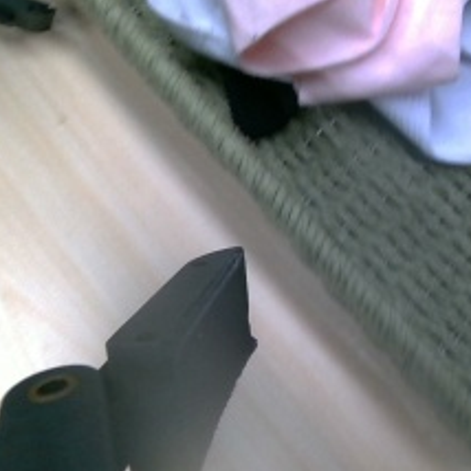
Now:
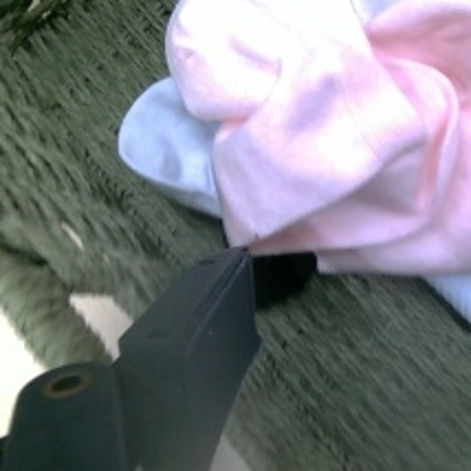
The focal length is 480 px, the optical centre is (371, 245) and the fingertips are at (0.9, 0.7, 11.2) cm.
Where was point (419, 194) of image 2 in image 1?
[372, 20]
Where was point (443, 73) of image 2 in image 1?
out of view
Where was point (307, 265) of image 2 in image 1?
[290, 104]
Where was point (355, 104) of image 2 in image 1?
out of view
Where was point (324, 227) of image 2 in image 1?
[301, 50]
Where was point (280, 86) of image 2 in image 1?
out of view
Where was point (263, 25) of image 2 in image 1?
out of view
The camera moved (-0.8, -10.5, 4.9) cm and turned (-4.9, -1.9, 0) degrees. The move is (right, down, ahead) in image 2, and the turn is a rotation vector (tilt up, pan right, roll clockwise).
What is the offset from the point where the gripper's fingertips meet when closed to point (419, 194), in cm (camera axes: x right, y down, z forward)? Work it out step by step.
In image 1: (372, 20)
Lens distortion: small
Corrected for the turn = (372, 20) rotated by (4.9, 1.9, 0) degrees = (388, -32)
Shift in y = -32 - 194 = -226 px
Pixels from centre = -32 - 245 = -277 px
Depth = (focal length * move down - pixels from centre * move ahead) / shift = (480 * (-10.5) - (-277) * 4.9) / (-226) = (-5040 - (-1357.3)) / (-226) = -3682.7 / (-226) = 16.3 cm
Right of the camera = (x - centre x) * depth / focal length = (419 - 371) * 16.3 / 480 = 1.6 cm
Down from the camera = (y - centre y) * depth / focal length = (194 - 245) * 16.3 / 480 = -1.7 cm
Offset = (right, down, depth) - fingertips = (1.6, -1.7, 16.3) - (0.9, 0.7, 11.2) = (0.7, -2.4, 5.1) cm
If I closed now, would that point be between the fingertips? no
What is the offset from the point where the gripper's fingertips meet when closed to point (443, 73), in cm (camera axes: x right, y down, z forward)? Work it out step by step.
In image 1: out of view, so can't triangulate
Depth ~ 16.2 cm
Right of the camera = (x - centre x) * depth / focal length = (443 - 371) * 16.2 / 480 = 2.4 cm
Down from the camera = (y - centre y) * depth / focal length = (73 - 245) * 16.2 / 480 = -5.8 cm
Offset = (right, down, depth) - fingertips = (2.4, -5.8, 16.2) - (0.9, 0.7, 11.2) = (1.5, -6.5, 5.0) cm
If I closed now, would that point be between the fingertips? no
